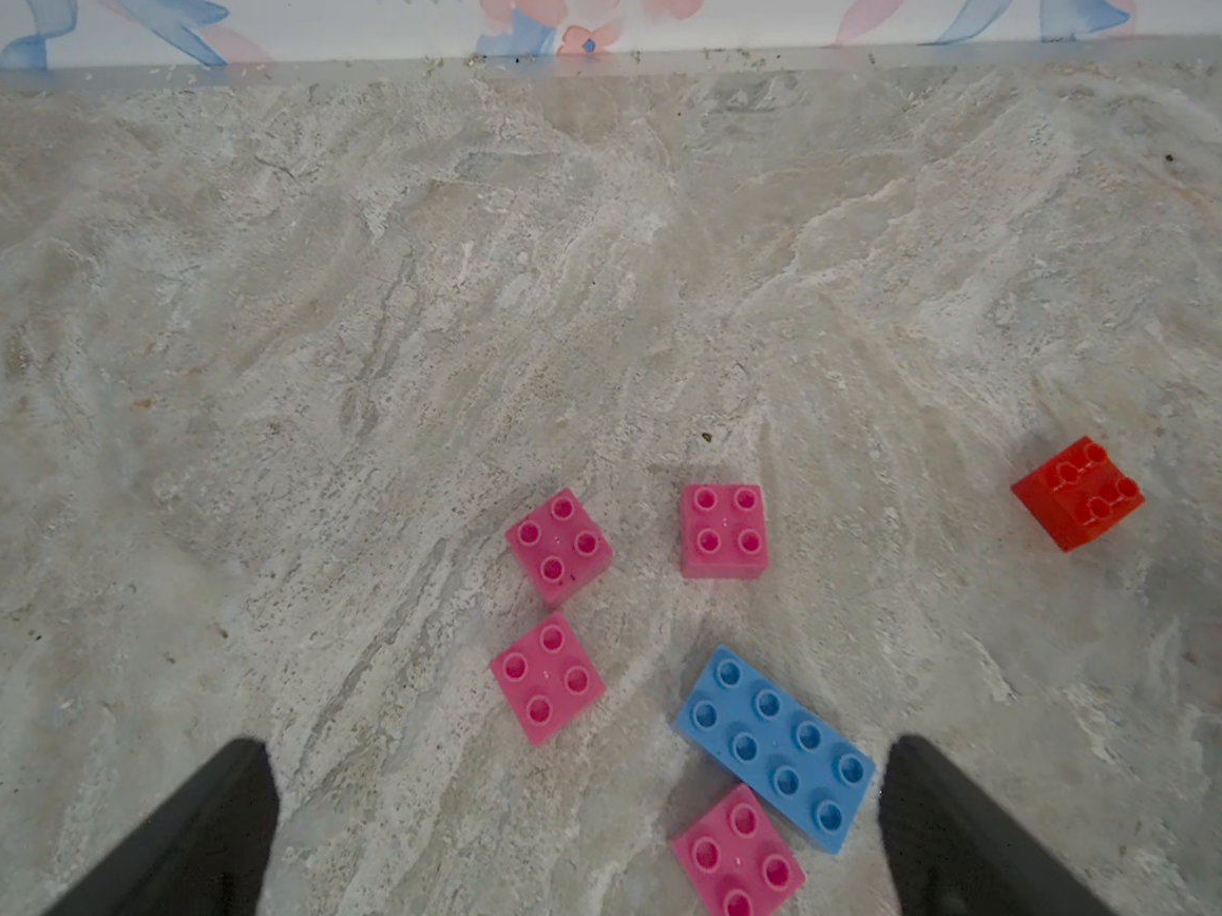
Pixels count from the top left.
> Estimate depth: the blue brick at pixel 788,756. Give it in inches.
about 9.7 inches
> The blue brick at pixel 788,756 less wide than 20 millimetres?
no
